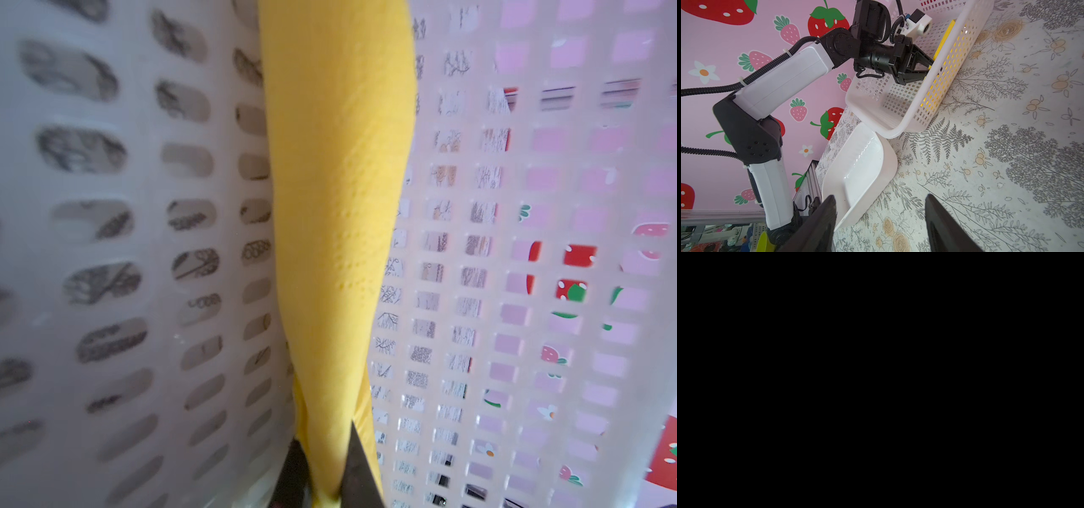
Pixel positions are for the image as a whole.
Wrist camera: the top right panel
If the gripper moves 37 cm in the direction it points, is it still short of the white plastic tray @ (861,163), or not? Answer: No
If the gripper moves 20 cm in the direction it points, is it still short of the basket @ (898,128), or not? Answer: No
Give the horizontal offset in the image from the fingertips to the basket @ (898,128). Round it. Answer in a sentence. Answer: Measured sideways from the fingers, the position of the basket @ (898,128) is 3 cm right.
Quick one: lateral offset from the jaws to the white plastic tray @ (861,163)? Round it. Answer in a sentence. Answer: The left/right gap between the gripper fingers and the white plastic tray @ (861,163) measures 5 cm left.
